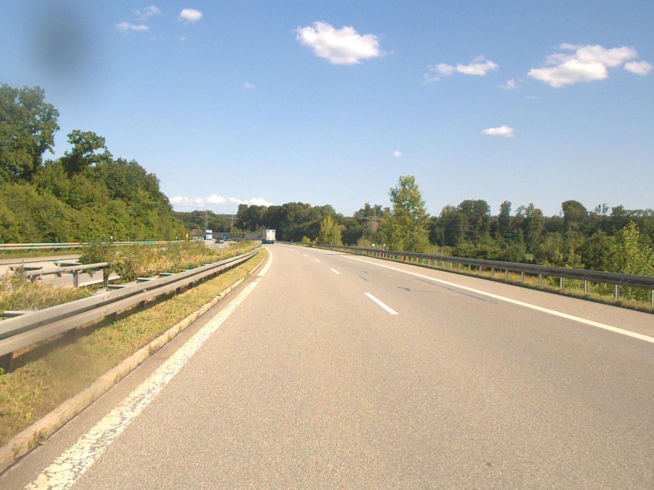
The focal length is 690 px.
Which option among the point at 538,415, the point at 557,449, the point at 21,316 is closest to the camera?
the point at 557,449

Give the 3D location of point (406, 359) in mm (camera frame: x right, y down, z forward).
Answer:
(1021, 1393, 8809)

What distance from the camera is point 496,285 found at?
23.8 meters

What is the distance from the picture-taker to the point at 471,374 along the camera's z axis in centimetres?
793

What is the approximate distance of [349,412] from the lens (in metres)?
6.03

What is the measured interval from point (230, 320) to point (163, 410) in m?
6.59

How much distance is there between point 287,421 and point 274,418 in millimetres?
140

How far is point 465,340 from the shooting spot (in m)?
10.6

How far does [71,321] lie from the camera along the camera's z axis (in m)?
7.41

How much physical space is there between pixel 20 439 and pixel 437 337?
720 cm

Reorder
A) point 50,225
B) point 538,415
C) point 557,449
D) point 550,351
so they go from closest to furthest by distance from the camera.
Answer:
point 557,449, point 538,415, point 550,351, point 50,225

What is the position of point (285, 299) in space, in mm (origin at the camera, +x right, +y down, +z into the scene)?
(-1068, 1322, 17517)

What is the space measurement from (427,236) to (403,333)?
6142 centimetres

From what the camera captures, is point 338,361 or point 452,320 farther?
point 452,320

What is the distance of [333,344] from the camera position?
9960 millimetres

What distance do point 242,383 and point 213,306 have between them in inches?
324

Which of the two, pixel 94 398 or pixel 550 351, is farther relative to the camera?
pixel 550 351

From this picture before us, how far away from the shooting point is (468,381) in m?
7.41

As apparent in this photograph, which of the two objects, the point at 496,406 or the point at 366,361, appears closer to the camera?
the point at 496,406

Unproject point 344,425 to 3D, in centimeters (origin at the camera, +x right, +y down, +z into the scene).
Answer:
(15, 143, 572)

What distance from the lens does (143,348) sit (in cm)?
890

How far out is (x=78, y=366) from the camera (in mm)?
7191

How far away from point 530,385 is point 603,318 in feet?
24.0
